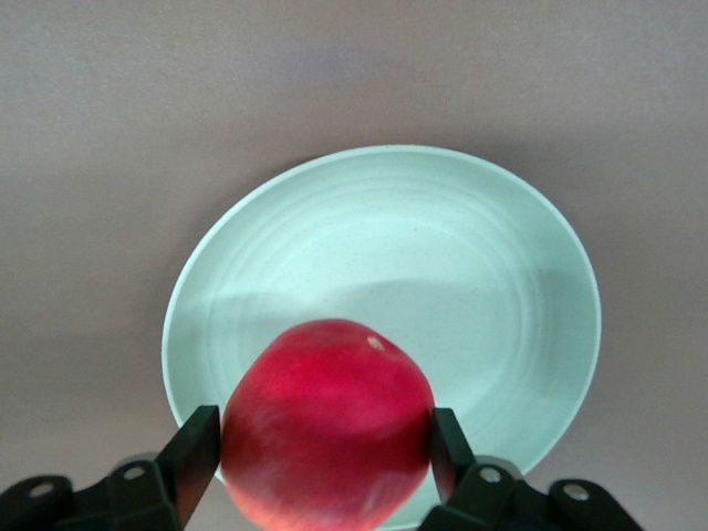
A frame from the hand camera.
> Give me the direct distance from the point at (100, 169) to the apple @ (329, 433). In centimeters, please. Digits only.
16.6
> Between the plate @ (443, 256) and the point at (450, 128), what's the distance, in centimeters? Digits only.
6.4
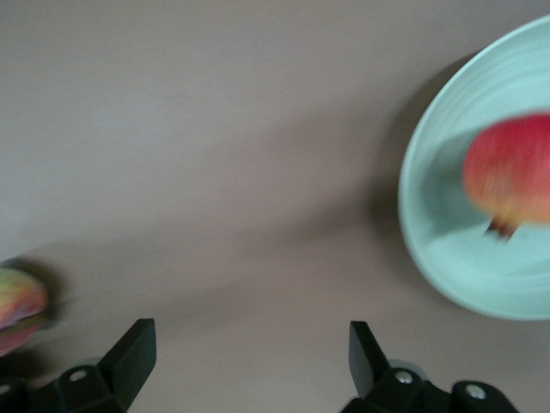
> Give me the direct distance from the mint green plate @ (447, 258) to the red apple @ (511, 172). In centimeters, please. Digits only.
10.6
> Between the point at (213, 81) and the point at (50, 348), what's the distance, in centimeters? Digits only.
32.0
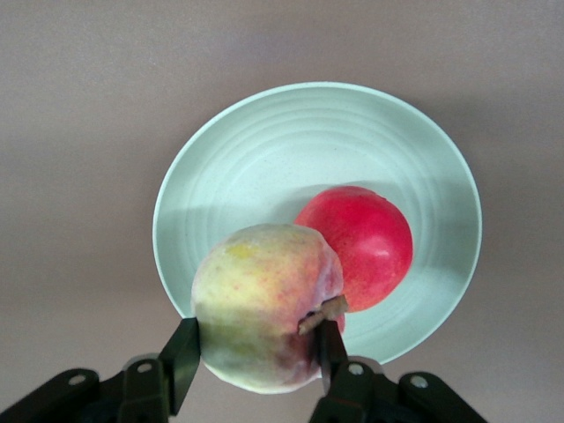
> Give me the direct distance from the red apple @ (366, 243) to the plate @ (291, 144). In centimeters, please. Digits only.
8.7
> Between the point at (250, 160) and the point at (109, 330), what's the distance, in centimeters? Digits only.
20.2
